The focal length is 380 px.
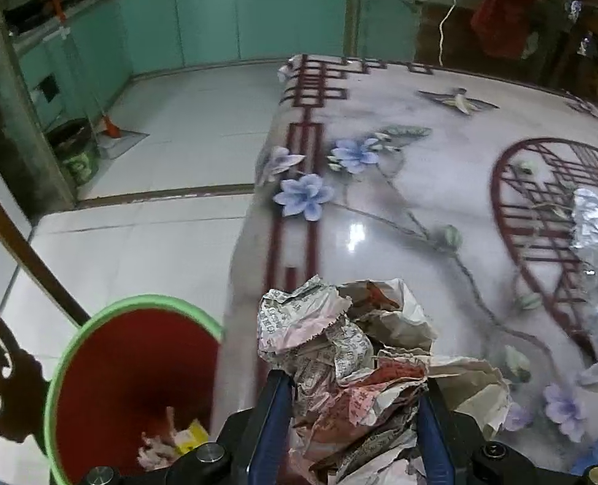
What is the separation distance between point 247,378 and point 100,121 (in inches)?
82.34

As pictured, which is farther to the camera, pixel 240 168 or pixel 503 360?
pixel 240 168

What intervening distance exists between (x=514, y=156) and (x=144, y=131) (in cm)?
194.5

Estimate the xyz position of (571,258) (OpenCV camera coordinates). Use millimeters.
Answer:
(278, 10, 312)

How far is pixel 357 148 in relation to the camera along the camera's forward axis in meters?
0.43

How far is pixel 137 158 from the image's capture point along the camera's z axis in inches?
68.45

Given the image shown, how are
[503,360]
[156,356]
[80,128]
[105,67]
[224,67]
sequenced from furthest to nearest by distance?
[224,67], [105,67], [80,128], [156,356], [503,360]

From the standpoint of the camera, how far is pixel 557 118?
516 millimetres

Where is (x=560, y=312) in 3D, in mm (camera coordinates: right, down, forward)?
(231, 58, 272)

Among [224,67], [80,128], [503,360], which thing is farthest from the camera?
[224,67]

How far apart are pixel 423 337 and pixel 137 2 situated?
2.77 metres

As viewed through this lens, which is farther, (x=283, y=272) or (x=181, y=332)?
(x=181, y=332)

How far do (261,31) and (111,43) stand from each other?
1.02m

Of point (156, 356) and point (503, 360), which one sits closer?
point (503, 360)

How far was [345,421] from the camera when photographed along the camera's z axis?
0.310ft

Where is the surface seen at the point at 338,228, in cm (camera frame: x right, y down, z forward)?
(3.6, -1.3, 34.5)

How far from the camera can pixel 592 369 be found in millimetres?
216

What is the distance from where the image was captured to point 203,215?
4.713ft

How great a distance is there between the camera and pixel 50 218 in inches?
59.68

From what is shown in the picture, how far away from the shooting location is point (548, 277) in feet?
0.98

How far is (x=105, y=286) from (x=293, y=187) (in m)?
1.13

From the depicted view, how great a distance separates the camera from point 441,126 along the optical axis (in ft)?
1.54

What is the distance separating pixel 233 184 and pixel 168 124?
736 mm
